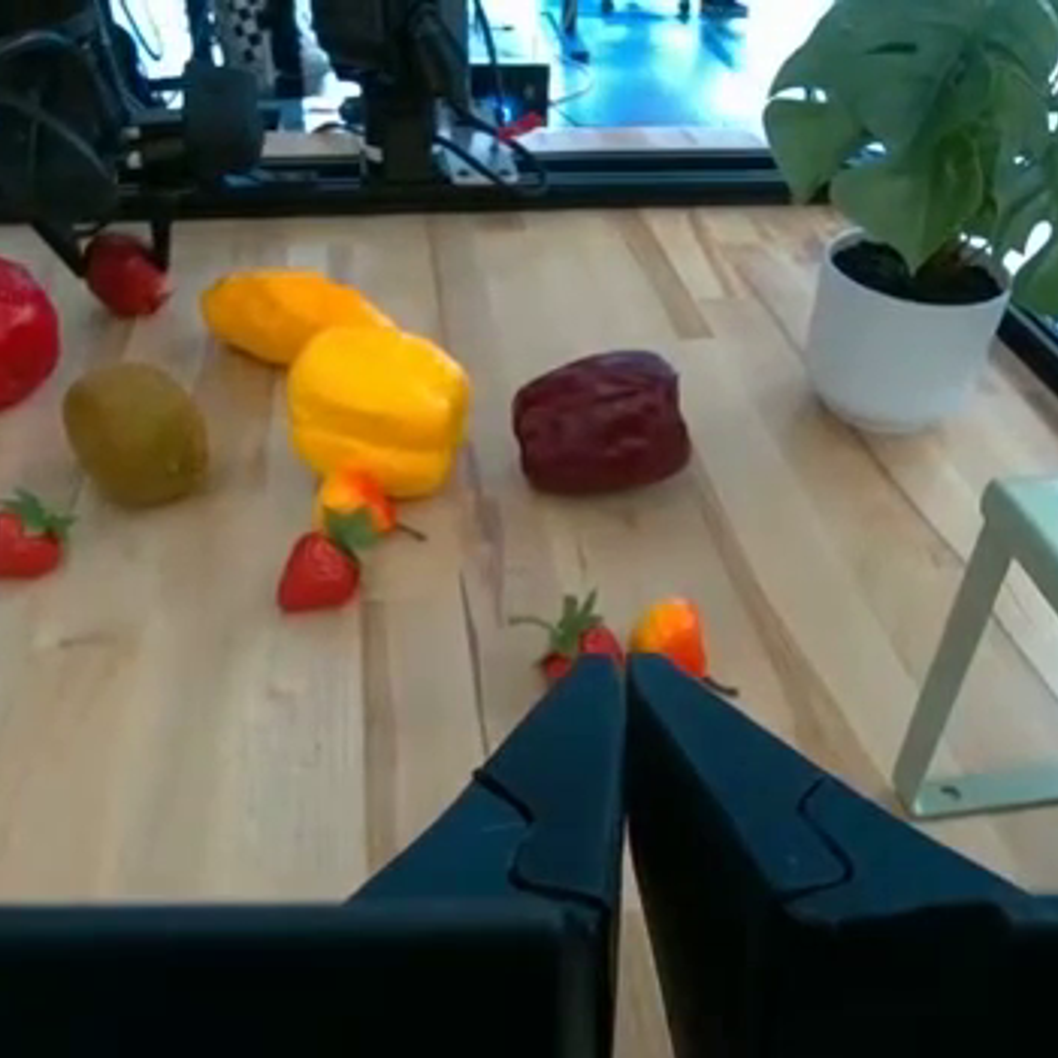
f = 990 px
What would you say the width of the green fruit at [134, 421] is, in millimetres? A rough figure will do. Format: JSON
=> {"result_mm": 57}
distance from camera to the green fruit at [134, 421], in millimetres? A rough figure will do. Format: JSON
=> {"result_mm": 437}
